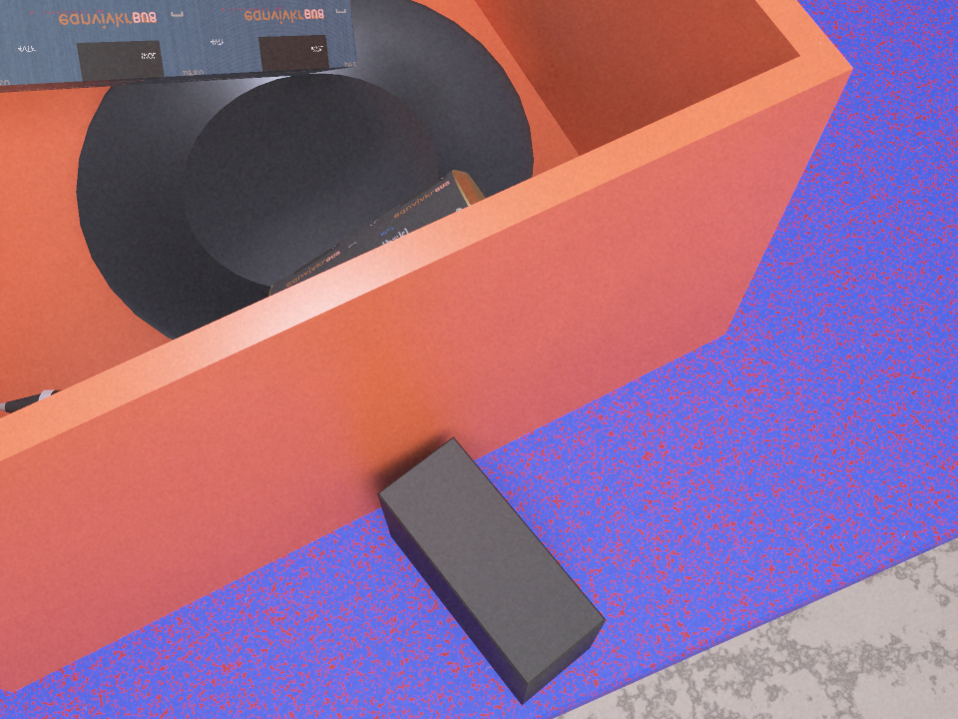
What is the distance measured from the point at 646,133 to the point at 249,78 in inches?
13.65

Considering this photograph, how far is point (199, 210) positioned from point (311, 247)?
0.229ft

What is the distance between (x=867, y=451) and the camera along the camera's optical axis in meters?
0.548

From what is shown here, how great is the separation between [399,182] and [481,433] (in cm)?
17.2

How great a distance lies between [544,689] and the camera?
19.76 inches

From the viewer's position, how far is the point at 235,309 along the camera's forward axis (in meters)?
0.569

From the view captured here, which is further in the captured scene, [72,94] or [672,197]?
[72,94]

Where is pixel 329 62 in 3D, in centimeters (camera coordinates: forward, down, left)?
(57.5, -16.1, 8.1)

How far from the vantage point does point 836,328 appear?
0.577 meters

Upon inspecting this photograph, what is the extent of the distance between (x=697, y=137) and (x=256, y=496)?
8.98 inches

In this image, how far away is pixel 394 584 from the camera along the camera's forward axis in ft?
1.713

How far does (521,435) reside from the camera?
55.2 centimetres

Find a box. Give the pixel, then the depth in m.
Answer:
(489, 569), 0.449 m

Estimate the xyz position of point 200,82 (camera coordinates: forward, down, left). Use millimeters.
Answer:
(630, -164, 165)

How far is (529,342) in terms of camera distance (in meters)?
0.445

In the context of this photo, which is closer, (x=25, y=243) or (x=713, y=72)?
(x=713, y=72)

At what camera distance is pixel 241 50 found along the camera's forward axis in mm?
544

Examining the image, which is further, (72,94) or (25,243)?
(72,94)
